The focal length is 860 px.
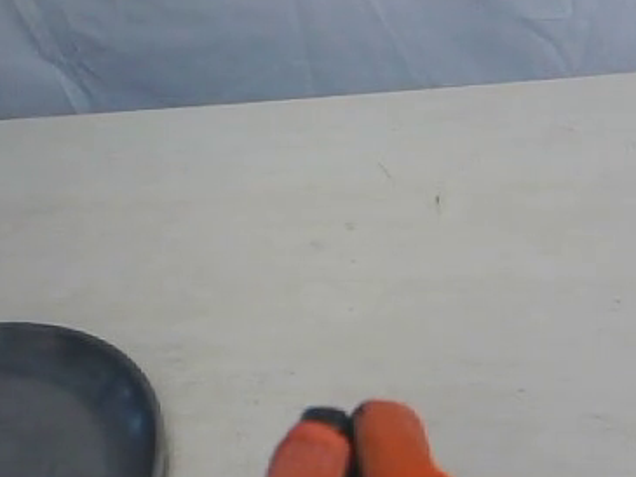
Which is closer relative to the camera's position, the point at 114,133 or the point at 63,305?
the point at 63,305

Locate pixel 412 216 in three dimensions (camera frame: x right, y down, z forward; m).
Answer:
(0.057, -0.013, 0.519)

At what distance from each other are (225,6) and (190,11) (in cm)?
3.8

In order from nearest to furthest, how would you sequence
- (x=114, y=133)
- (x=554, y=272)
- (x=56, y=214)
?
(x=554, y=272), (x=56, y=214), (x=114, y=133)

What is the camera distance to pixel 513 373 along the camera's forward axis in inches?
15.22

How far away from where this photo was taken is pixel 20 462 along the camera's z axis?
39.8 cm

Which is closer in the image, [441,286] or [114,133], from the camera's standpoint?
[441,286]

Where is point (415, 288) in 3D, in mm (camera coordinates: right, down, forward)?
(52, 27, 456)

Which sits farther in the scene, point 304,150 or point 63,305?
point 304,150

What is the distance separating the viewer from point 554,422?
1.173ft

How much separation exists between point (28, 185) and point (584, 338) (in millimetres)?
439

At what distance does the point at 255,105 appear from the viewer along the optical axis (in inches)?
28.12

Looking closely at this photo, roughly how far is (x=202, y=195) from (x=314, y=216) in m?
0.093

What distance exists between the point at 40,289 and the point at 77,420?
136 millimetres

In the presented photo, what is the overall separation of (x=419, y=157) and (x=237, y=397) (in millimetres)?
242

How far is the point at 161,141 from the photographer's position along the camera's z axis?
686mm

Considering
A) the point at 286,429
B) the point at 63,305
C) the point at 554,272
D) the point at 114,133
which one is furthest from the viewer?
the point at 114,133

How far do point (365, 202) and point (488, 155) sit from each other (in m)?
0.093

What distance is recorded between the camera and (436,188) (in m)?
0.541

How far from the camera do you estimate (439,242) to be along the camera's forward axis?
488 mm

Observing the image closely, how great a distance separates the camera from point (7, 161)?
710 millimetres

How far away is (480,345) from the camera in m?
0.407

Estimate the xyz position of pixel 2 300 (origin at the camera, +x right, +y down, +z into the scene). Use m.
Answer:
(-0.188, 0.037, 0.525)
